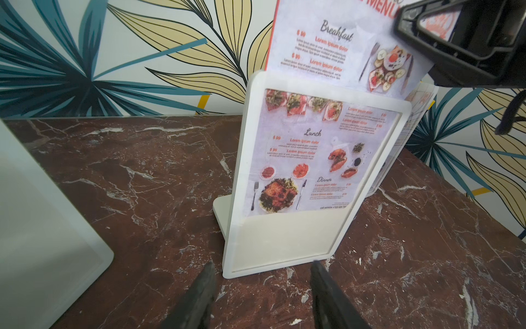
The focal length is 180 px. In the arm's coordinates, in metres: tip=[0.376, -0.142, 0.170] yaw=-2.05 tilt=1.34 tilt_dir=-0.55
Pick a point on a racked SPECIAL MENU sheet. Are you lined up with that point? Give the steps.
Racked SPECIAL MENU sheet: pixel (320, 138)
Where the gripper would land if it went straight down: below the picture
Error right in the picture ~ 0.048 m
Error up in the picture ~ 0.099 m
Picture right, in the arm's axes = (cos(yaw), sin(yaw)) = (cos(-2.05), sin(-2.05)) = (-0.461, -0.887)
Picture up, in the arm's axes = (-sin(yaw), cos(yaw)) = (0.887, -0.461)
Move = error right * picture right + error up * picture up = 0.048 * (-0.461, -0.887) + 0.099 * (0.887, -0.461) = (0.066, -0.088) m
Goal = tip + move = (0.376, -0.142) + (0.066, -0.088) = (0.442, -0.230) m
Distance to move = sqrt(0.066**2 + (-0.088)**2) = 0.110 m
Lined up (within 0.02 m)? 0.110 >= 0.02, so no
